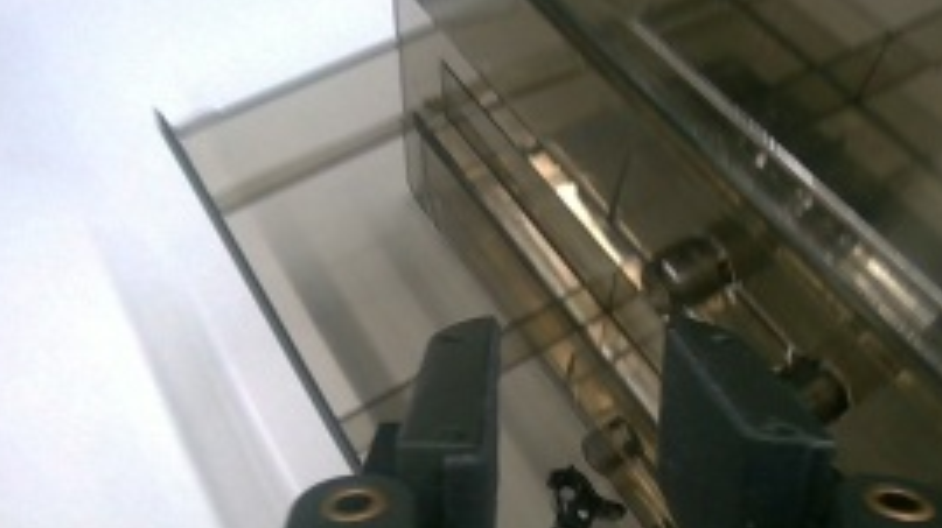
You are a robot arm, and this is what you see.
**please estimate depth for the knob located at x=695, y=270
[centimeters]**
11.7 cm

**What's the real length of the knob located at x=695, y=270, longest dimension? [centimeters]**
1.4 cm

